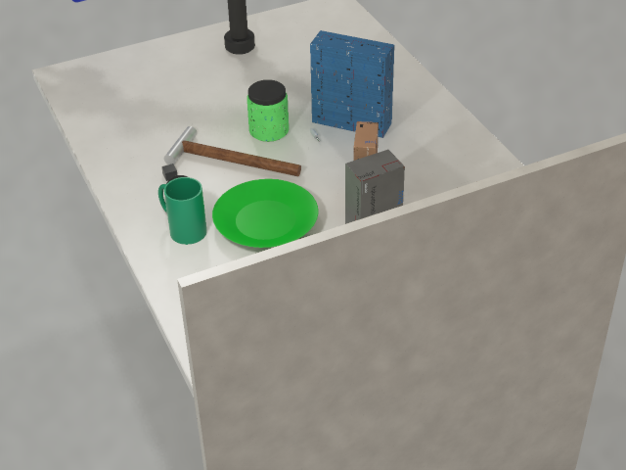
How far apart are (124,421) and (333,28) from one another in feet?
3.595

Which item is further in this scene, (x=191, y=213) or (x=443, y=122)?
(x=443, y=122)

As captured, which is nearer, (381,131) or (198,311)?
(198,311)

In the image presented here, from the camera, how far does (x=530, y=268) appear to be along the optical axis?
6.377ft

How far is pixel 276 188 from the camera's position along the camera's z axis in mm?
2206

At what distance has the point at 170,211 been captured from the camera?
2063 mm

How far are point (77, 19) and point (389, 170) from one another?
94.97 inches

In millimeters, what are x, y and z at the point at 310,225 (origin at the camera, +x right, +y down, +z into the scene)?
(-5, -18, 2106)

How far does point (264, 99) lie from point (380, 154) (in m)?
0.357

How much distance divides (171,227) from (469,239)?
1.981 feet

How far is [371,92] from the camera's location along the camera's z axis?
2288 mm

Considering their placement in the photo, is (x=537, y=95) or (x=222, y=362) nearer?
(x=222, y=362)

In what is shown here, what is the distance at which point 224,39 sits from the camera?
2621 mm

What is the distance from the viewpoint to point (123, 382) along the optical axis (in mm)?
2717

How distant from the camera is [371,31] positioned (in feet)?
8.818

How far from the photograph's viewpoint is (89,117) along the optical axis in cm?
243.3

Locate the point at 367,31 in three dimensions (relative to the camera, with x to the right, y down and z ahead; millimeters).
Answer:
(135, -505, 2688)

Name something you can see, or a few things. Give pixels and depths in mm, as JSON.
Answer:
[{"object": "plate", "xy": [265, 212], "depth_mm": 2166}]
